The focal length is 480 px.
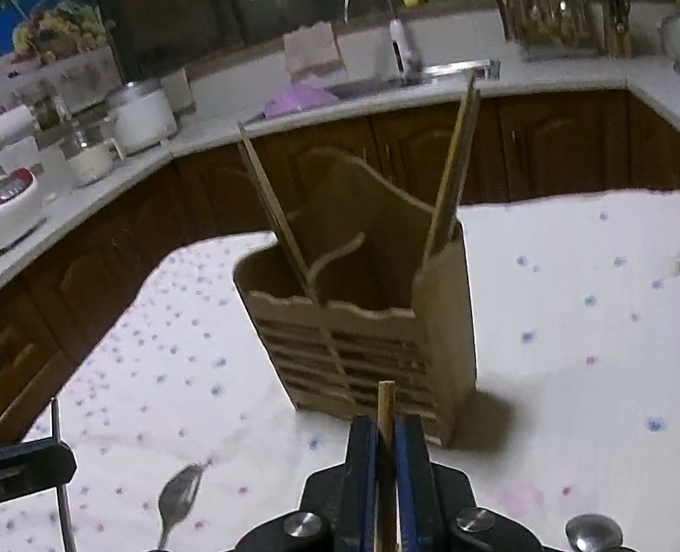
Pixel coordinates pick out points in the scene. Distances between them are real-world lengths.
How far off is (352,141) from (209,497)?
1.16 m

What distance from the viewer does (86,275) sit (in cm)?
119.8

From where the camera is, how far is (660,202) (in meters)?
0.48

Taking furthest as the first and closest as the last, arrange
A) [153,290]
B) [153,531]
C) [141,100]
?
[141,100] → [153,290] → [153,531]

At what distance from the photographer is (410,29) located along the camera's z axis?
5.176 feet

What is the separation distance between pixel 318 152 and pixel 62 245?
77.5 cm

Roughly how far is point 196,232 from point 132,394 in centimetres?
126.1

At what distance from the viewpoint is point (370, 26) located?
1625mm

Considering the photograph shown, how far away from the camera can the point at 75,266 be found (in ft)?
3.83

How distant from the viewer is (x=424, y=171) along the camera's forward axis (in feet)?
4.33

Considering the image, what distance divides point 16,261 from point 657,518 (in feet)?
4.12

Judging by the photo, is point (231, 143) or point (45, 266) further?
point (231, 143)

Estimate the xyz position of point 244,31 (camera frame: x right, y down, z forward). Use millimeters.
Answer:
(-445, -1099, 1932)

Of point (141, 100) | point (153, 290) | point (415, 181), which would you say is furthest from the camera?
point (141, 100)

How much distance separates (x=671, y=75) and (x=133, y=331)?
1.33m

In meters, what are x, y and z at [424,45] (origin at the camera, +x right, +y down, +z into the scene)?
(0.294, -0.847, 1.593)

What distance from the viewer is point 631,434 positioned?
10.51 inches

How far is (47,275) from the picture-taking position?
107.7 centimetres

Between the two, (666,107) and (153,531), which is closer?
(153,531)

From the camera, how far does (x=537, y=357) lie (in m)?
0.36

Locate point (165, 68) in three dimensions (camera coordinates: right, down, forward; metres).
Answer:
(-0.876, -1.030, 2.117)

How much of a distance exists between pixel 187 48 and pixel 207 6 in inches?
9.07

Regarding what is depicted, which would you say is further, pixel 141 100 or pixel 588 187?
pixel 141 100
